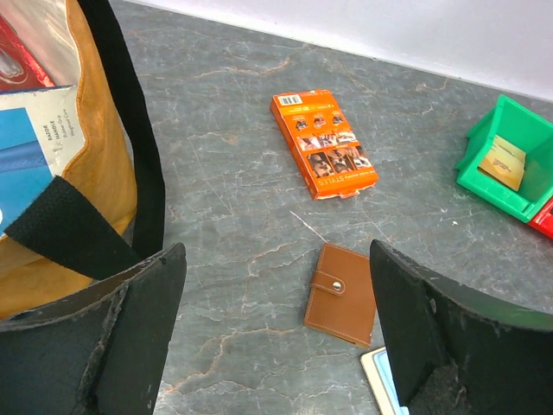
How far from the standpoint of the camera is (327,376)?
14.06 inches

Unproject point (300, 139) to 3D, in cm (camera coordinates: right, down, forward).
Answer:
(2.6, -9.7, 47.7)

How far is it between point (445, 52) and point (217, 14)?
1.492 ft

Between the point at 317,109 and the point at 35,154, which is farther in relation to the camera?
the point at 317,109

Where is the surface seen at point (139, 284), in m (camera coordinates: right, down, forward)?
(-0.042, 0.023, 0.100)

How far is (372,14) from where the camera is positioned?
0.62 meters

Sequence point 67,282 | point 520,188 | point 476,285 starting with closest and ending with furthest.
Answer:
1. point 67,282
2. point 476,285
3. point 520,188

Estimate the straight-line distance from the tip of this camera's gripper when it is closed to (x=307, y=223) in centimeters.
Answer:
29.5

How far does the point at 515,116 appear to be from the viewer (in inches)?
22.22

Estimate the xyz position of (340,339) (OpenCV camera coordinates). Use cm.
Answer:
(6.6, 14.7, 37.9)

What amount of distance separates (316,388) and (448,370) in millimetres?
307

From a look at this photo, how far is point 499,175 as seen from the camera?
0.55 metres

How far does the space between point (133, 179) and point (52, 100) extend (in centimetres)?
9.5

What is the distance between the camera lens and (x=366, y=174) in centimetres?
47.4

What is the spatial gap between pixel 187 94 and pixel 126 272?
44.6 centimetres

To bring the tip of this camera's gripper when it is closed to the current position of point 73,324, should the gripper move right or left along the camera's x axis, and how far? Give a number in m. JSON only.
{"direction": "left", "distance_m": 0.041}

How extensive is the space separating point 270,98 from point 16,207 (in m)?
0.38

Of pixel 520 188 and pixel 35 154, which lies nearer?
pixel 35 154

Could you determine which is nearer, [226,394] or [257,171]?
[226,394]

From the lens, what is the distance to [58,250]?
0.17m

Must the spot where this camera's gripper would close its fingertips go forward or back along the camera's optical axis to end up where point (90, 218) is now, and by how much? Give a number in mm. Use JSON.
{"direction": "forward", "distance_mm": 20}

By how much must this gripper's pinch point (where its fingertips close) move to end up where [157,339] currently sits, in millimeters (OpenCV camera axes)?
(-40, 25, -35)

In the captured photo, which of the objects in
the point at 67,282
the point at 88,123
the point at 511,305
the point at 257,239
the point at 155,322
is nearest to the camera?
the point at 511,305

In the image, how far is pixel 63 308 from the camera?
79 mm

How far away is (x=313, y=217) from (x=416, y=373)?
1.154 feet

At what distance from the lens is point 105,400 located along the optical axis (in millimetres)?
81

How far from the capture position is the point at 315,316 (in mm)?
370
